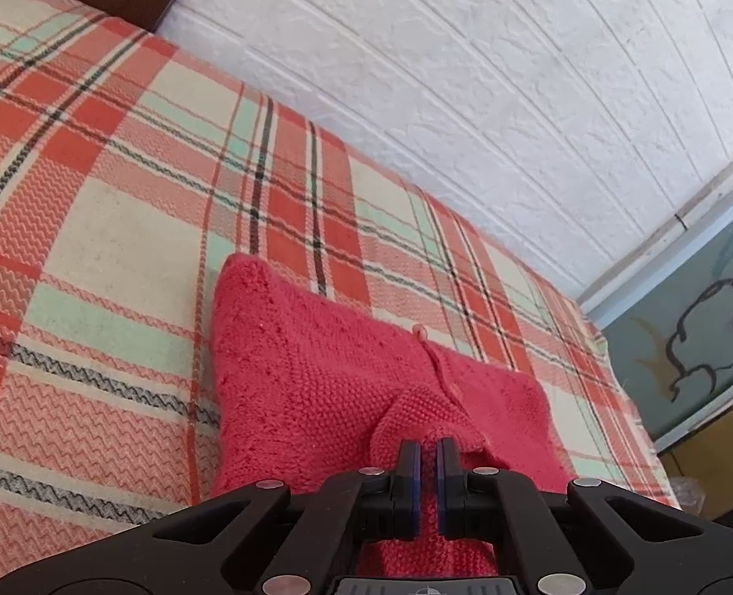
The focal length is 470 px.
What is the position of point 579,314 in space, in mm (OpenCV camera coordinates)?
(341, 23, 699)

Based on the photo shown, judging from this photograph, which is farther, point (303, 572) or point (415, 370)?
point (415, 370)

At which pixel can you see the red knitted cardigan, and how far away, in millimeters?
(329,378), 185 millimeters

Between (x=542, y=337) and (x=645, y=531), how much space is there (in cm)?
45.7

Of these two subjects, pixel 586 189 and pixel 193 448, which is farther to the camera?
pixel 586 189

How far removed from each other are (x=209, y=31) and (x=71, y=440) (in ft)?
1.494

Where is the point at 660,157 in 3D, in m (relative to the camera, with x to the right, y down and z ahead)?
(0.462, -0.238, 0.625)

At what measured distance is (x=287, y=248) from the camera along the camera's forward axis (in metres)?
0.309

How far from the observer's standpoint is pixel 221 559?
6.3 centimetres

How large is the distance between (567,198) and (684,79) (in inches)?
10.87

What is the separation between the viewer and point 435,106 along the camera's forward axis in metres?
0.542

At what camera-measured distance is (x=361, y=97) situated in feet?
1.709

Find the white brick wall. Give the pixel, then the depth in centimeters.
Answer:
(500, 70), 51.4 centimeters

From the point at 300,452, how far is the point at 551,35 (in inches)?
21.99

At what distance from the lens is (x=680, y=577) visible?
0.159 feet

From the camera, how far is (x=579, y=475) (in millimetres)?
361

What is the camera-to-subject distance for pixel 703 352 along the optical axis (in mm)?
1035

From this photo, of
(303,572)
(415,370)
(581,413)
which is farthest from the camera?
(581,413)

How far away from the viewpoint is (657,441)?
1.367 meters
